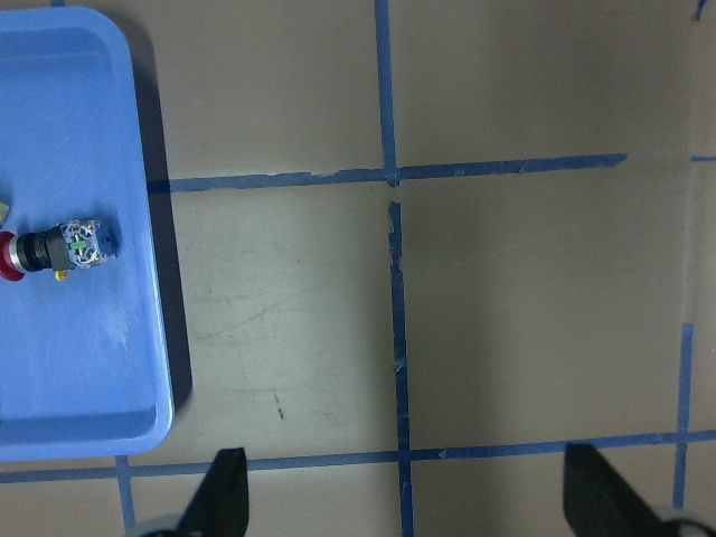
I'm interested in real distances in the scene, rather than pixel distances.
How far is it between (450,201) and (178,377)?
0.263 m

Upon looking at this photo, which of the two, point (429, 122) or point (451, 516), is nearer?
point (429, 122)

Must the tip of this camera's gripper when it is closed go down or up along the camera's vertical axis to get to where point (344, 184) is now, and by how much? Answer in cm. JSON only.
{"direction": "up", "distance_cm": 12.5}

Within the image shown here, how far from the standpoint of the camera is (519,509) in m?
0.455

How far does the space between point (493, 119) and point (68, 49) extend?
0.320 meters

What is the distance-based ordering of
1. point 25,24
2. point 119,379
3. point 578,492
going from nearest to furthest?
point 578,492, point 25,24, point 119,379

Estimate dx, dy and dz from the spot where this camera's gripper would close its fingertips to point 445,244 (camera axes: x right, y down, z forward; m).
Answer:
(0.055, -0.078, 0.254)

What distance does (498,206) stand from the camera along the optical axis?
41.0cm

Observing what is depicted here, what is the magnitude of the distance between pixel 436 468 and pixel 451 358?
0.325 ft

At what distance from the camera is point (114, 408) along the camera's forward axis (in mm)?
429

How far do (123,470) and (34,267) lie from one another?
186 millimetres

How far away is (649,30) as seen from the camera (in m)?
0.390

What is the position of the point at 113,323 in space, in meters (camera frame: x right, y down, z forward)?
(-0.199, 0.043, 0.418)

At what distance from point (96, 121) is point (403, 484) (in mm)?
385

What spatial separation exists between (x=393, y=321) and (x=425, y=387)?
0.208 feet

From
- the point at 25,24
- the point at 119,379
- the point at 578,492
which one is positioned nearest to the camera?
the point at 578,492

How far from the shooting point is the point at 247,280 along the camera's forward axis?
41.5 centimetres

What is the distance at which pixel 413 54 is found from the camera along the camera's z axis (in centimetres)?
38.9

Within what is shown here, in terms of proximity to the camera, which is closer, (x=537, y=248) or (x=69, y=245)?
(x=69, y=245)

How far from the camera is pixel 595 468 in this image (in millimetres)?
128

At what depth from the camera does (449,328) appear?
426mm

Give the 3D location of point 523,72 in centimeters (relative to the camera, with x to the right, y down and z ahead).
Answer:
(12.3, -15.0, 39.3)

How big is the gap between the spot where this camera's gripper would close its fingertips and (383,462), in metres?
0.304

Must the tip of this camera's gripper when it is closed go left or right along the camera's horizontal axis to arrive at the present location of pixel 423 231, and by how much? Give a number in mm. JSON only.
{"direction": "right", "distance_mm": 37}

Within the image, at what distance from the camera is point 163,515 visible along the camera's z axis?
448mm

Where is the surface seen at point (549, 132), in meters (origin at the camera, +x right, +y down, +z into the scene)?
(0.146, -0.107, 0.401)
